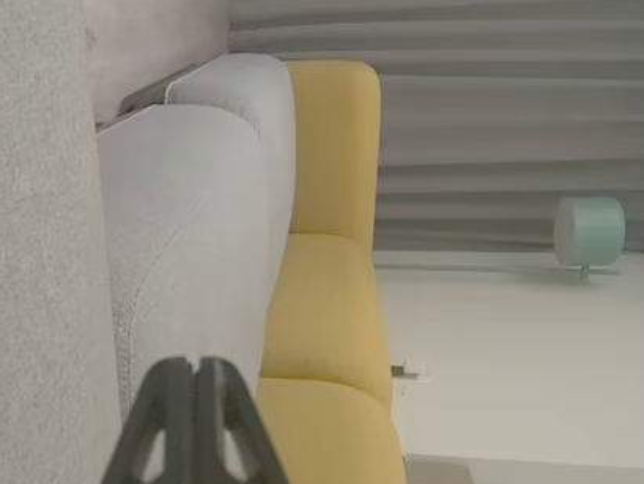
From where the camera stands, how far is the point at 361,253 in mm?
2794

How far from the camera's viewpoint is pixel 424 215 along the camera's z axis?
3812 millimetres

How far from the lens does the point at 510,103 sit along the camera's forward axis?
366.4 cm

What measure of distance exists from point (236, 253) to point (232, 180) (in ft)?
0.426

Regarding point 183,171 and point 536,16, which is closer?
point 183,171

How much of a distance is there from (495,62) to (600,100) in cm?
48.4

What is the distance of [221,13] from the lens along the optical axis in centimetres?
327.5

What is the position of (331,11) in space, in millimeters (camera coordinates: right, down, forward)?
(26, -1014, 3571)

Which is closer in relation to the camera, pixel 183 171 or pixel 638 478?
pixel 183 171

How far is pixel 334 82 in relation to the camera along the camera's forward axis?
2.818 metres

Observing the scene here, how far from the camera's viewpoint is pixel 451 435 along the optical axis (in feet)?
7.042

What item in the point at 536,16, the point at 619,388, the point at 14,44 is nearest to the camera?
the point at 14,44

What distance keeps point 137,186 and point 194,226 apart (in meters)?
0.078

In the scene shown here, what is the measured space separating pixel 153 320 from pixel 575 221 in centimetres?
287.9

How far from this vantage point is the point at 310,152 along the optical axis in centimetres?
284.0

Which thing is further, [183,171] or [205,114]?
[205,114]

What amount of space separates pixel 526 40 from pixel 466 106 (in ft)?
1.171

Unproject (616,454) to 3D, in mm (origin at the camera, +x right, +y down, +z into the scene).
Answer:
(757, 556, 2096)

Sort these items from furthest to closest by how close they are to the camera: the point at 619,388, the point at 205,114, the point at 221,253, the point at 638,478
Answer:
1. the point at 619,388
2. the point at 638,478
3. the point at 205,114
4. the point at 221,253

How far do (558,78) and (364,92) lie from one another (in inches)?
46.80

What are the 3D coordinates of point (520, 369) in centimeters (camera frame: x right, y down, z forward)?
(62.6, 41.3, 257.3)

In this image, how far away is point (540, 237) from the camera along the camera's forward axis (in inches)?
150.26

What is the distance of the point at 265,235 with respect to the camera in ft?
4.782
